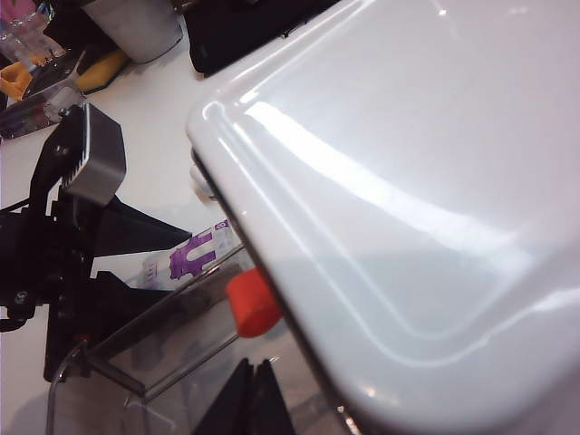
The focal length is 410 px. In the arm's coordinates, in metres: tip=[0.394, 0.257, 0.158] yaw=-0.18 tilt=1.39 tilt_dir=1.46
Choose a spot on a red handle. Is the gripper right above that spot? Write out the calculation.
Red handle: at (251, 302)
Spot straight below the gripper: below the picture
Offset right in the picture ≈ 0.003 m
Offset up in the picture ≈ 0.014 m
Picture right, in the arm's axes = (cos(yaw), sin(yaw)) = (cos(-0.18), sin(-0.18)) = (0.984, -0.179)
Picture up, in the arm's axes = (-sin(yaw), cos(yaw)) = (0.179, 0.984)
Move = offset right × picture right + offset up × picture up = 0.003 × (0.984, -0.179) + 0.014 × (0.179, 0.984) = (0.005, 0.013) m
Target = tip + move = (0.394, 0.257) + (0.005, 0.013) = (0.399, 0.270) m
Length of the move = √(0.005² + 0.013²) = 0.014 m
Lined up (within 0.02 m)? 0.014 < 0.02, so yes
